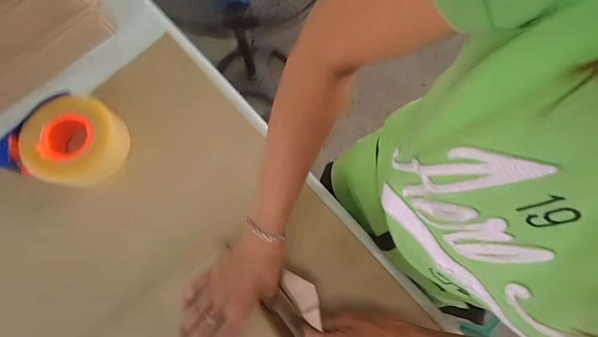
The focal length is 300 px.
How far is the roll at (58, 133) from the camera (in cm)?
45.6
